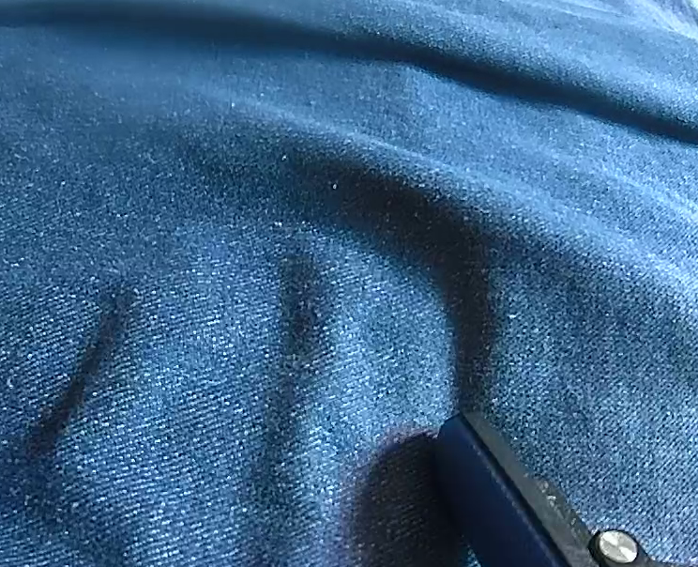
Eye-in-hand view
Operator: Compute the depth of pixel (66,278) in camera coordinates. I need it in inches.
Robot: 5.5 inches
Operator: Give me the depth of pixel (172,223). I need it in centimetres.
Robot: 15.5 centimetres
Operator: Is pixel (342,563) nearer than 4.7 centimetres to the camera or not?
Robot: no
